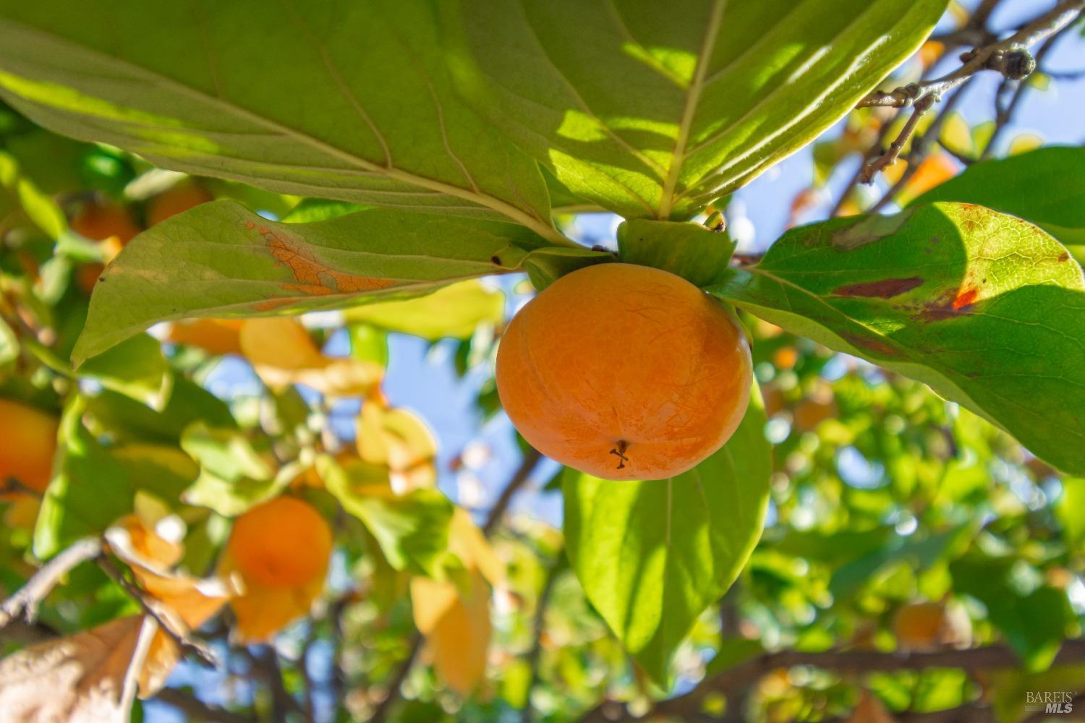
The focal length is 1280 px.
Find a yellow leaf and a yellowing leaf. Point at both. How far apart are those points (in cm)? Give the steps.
Yellow leaf: pixel (303, 360), depth ≈ 55.8 cm
Yellowing leaf: pixel (437, 311), depth ≈ 58.0 cm
Difference in the image plane ≈ 6.1 cm
Depth difference = 58.0 - 55.8 = 2.2 cm
Total distance = sqrt(difference in the image plane^2 + depth difference^2) = sqrt(6.1^2 + 2.2^2) = 6.5 cm
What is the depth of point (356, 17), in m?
0.31
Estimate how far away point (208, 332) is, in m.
0.59
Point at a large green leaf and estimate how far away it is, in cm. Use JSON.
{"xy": [290, 266], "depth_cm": 35.6}
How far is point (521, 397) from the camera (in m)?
0.35
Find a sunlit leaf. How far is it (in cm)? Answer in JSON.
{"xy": [667, 542], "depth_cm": 44.0}
